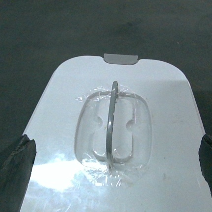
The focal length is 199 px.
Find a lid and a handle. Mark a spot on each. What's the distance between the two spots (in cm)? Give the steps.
Lid: pixel (168, 124), depth ≈ 24.5 cm
Handle: pixel (110, 121), depth ≈ 22.1 cm
Difference across the image ≈ 7.3 cm
Depth difference = 24.5 − 22.1 = 2.4 cm
Distance = √(difference across the image² + depth difference²) = √(7.3² + 2.4²) = 7.7 cm
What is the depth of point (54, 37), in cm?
51.2
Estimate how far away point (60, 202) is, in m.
0.186
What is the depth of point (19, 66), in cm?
41.6
